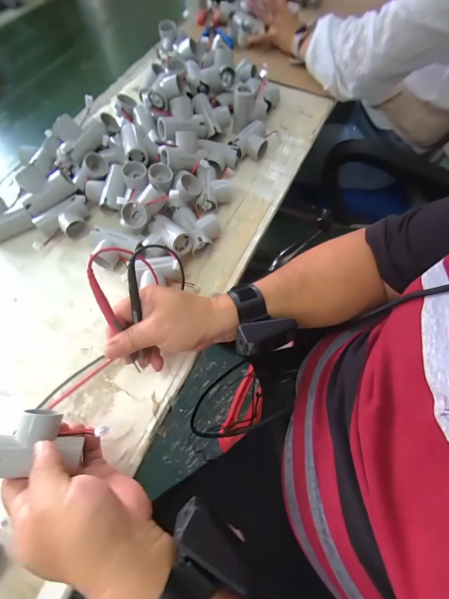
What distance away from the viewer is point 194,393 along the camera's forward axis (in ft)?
3.471

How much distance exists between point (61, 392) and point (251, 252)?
12.57 inches

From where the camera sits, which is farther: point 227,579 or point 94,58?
point 94,58

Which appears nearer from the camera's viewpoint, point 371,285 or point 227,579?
point 227,579

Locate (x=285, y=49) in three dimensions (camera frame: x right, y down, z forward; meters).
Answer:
(0.138, -0.566, 0.611)

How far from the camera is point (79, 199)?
0.412 m

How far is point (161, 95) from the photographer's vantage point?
42.7 centimetres

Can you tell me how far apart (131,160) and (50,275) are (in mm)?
214

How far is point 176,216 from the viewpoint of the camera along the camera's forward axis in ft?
1.337

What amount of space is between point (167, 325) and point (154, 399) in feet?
0.373

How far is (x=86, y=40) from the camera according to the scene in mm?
885

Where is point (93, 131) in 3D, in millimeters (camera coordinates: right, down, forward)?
(-211, -271, 435)

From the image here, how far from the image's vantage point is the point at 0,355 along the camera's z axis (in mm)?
350

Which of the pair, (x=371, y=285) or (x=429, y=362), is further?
(x=371, y=285)

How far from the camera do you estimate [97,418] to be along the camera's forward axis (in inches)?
12.67

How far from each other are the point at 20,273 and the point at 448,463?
0.523 meters

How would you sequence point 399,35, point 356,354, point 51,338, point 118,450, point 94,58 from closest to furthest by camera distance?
1. point 356,354
2. point 118,450
3. point 51,338
4. point 399,35
5. point 94,58

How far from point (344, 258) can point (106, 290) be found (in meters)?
0.329

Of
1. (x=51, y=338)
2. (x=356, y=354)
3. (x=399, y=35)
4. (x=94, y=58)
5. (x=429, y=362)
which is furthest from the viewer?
(x=94, y=58)

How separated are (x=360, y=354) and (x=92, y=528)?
27.0 cm

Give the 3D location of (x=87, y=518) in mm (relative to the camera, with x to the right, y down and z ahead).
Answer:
(-99, 158, 194)

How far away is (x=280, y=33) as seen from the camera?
0.605 m

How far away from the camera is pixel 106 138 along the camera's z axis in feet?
1.432
